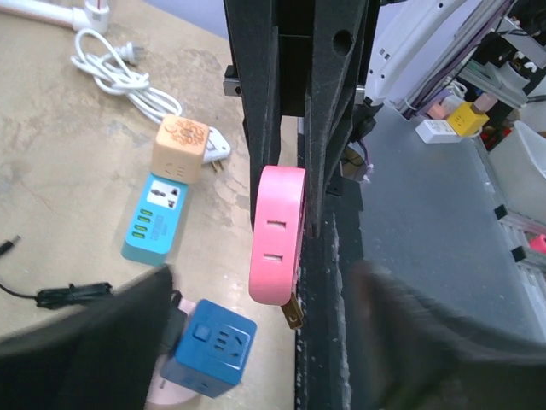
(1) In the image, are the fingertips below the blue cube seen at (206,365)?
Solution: No.
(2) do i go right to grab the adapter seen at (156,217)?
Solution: No.
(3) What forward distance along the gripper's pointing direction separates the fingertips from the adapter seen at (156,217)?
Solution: 19 centimeters.
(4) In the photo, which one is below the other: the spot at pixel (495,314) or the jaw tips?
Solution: The spot at pixel (495,314).
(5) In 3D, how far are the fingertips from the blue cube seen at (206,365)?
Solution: 19 centimeters.
